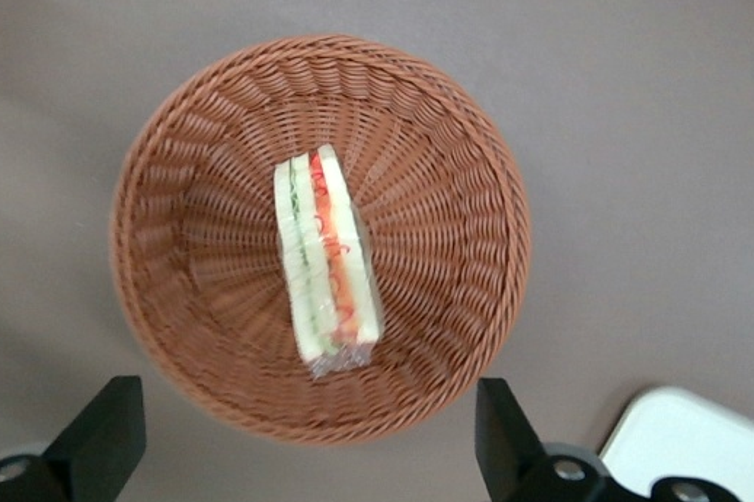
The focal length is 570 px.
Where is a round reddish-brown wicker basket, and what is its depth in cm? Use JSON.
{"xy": [431, 172], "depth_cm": 42.3}
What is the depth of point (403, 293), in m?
0.434
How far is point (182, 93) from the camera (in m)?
0.374
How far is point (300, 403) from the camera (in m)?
0.428
